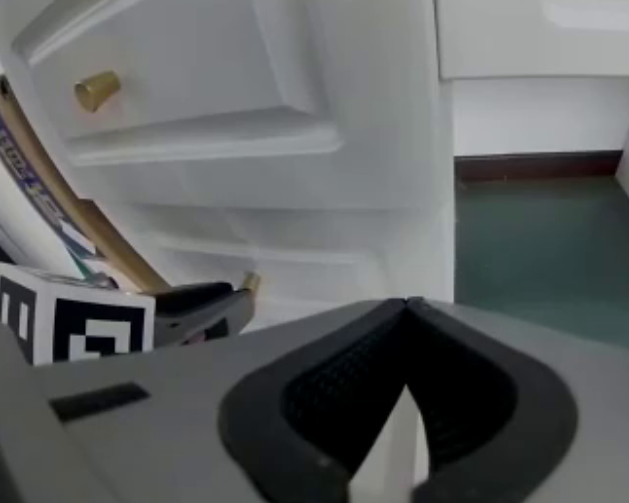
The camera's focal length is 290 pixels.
Along the viewing axis, the grey-green floor at (555, 244) lies beyond the spot at (353, 6) by 52.0 centimetres.
The range offset of the spot at (489, 281) beyond the spot at (448, 6) is 56.0 centimetres.
In this image, the depth of the spot at (550, 172) is roughly 69.3 centimetres.
In this photo, of the spot at (620, 299) and the spot at (370, 162), the one closer to the camera is the spot at (370, 162).
The straight-line distance between the grey-green floor at (555, 244) and the spot at (370, 162) is 74.6 centimetres.
The estimated distance from the spot at (448, 6) to the spot at (550, 172) is 91.3 centimetres.
